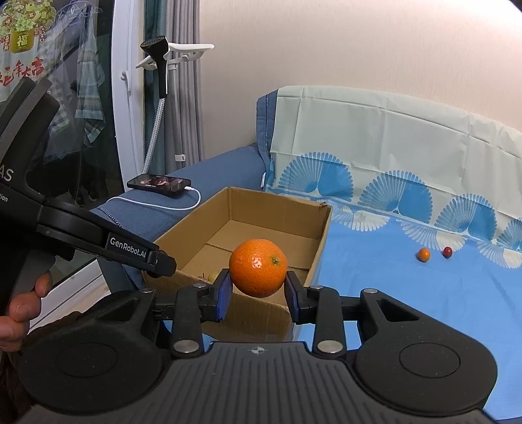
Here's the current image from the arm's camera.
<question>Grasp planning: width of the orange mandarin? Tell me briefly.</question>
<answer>Around 3.3 centimeters, I'd say.</answer>
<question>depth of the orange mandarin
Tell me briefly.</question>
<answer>It's about 12.8 centimeters away.</answer>
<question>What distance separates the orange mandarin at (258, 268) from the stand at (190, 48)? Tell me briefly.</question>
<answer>Roughly 90.6 centimeters.</answer>
